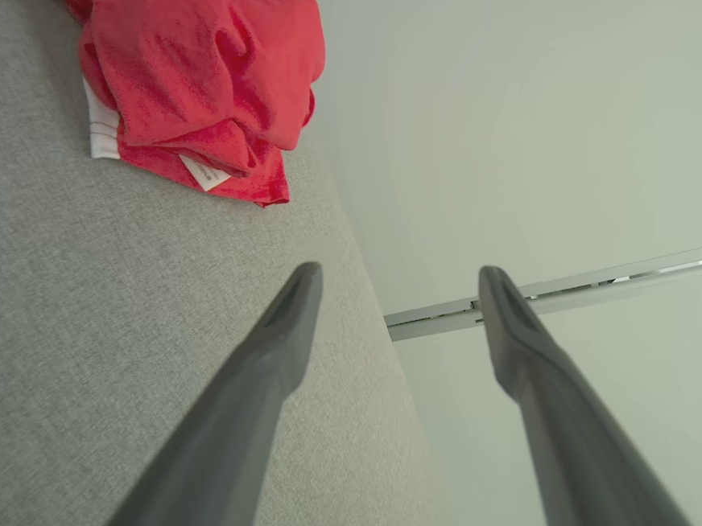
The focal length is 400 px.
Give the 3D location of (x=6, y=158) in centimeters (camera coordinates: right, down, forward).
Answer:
(-13.9, -4.2, 16.4)

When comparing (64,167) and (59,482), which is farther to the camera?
(64,167)

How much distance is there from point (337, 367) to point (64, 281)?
23.8cm

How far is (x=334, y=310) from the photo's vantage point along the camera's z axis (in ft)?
1.281

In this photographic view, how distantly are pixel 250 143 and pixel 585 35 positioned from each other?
0.705 metres

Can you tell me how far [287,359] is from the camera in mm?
81

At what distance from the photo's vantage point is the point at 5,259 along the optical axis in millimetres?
159

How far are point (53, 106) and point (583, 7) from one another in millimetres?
814

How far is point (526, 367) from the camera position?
7.5cm

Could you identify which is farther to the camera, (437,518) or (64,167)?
(437,518)

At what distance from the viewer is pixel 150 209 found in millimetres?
221

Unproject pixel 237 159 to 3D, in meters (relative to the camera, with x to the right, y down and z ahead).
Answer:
(-0.060, -0.055, 0.212)

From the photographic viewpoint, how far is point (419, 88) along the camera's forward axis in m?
0.764

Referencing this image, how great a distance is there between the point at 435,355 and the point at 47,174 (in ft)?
2.910

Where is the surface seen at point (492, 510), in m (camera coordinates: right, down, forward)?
(0.398, 0.700, 1.070)

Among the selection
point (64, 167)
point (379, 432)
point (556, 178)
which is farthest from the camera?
point (556, 178)

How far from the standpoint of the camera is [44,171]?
0.177 meters

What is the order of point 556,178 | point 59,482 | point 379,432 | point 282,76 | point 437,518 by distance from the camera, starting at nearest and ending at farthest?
point 59,482, point 282,76, point 379,432, point 437,518, point 556,178

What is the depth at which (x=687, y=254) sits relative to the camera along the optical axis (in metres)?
0.743

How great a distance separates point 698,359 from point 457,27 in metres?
0.885

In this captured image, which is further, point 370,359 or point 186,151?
point 370,359

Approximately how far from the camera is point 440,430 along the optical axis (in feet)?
3.349

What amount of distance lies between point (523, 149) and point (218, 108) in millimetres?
713
